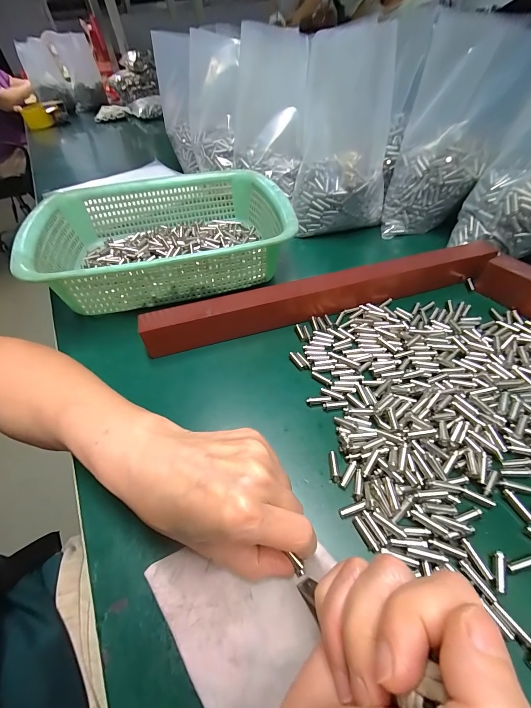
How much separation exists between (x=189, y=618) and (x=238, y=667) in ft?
0.11

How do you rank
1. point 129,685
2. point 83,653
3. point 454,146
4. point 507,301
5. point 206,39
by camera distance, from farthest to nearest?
point 206,39
point 454,146
point 507,301
point 83,653
point 129,685

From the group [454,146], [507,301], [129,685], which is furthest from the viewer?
[454,146]

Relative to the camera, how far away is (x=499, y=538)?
185mm

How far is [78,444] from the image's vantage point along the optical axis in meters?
0.18

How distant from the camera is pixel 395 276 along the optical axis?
328mm

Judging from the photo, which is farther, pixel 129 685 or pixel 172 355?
pixel 172 355

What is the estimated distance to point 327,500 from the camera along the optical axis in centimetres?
20.6

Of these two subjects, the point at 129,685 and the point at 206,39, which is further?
the point at 206,39

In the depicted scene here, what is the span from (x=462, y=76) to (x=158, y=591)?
0.56 m

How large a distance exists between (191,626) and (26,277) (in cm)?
30.3

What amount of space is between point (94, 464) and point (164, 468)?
49 mm

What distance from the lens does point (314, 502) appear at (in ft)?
0.68

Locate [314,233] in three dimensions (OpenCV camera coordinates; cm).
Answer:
(7.4, -18.3, 45.4)

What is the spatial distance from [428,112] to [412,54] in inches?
3.71

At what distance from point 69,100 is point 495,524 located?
1.71m

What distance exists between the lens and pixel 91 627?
287 millimetres

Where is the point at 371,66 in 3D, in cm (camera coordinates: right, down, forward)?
(12.2, -33.1, 34.4)

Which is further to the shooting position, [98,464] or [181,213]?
[181,213]

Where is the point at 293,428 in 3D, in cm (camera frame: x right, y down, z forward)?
(2.3, 6.1, 24.5)

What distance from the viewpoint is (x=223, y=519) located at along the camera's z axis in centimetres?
13.8

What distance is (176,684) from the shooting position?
0.15 m

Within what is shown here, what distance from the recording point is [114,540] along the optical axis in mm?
192
